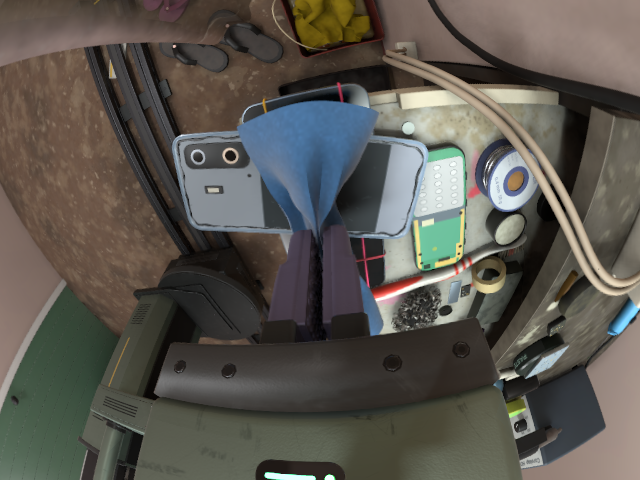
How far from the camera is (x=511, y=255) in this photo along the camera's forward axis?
0.210 m

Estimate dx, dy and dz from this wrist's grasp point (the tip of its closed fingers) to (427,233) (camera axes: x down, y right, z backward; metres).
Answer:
(-0.014, 0.079, -0.055)

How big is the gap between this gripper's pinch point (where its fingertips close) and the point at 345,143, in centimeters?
5.9

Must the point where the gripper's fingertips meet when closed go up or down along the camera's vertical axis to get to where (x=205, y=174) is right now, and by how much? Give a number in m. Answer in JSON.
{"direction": "up", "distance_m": 0.051}

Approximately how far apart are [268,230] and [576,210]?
20.0 cm

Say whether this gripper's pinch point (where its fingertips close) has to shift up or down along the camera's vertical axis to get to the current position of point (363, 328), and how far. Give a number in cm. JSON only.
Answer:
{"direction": "down", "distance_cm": 1.7}

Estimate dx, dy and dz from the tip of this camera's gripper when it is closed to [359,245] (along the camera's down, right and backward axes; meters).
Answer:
(-0.005, 0.027, -0.061)

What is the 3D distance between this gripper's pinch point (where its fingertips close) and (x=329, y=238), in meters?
0.022

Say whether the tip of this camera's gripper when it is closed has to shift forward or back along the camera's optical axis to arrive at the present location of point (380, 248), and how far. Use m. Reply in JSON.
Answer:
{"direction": "forward", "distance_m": 0.063}

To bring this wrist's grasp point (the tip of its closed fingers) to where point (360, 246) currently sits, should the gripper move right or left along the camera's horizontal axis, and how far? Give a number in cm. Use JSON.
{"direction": "right", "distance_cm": 2.8}

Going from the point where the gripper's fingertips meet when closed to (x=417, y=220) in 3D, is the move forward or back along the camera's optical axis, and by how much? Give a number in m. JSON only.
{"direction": "forward", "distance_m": 0.048}

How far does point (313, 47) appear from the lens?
0.535m

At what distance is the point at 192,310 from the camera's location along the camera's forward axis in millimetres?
895

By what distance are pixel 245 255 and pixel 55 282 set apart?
1.699 meters

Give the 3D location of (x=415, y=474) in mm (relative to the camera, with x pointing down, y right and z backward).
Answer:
(46, 19, -34)

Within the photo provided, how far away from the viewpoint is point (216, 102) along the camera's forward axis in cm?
67.1

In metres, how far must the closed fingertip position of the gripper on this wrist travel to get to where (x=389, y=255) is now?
0.097

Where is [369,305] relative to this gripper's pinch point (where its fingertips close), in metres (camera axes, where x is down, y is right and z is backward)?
(0.032, 0.028, -0.026)

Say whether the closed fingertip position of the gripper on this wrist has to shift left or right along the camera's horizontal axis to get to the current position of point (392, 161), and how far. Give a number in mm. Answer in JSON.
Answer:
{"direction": "right", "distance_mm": 41}

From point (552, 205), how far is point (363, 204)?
0.116 metres
